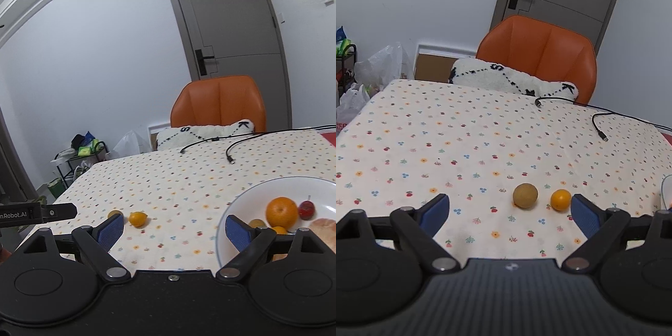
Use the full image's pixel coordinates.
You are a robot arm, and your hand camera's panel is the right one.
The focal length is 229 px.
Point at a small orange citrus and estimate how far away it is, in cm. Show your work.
Location: (561, 200)
Opposite edges: (558, 211), (563, 189)
Size in the image = √((563 - 558)² + (211 - 189)²) = 23 px
Physical size ≈ 2.6 cm
Distance = focal length · physical size / size in the image = 229 · 2.6 / 23 = 25.9 cm
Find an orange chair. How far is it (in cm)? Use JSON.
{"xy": [538, 52], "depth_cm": 87.8}
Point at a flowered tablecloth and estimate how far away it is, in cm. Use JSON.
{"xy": [452, 135], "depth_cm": 31.7}
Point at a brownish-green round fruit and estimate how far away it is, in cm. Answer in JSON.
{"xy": [525, 195], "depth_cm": 23.3}
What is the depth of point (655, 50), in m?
1.091
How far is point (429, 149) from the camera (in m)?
0.278
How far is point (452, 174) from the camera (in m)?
0.255
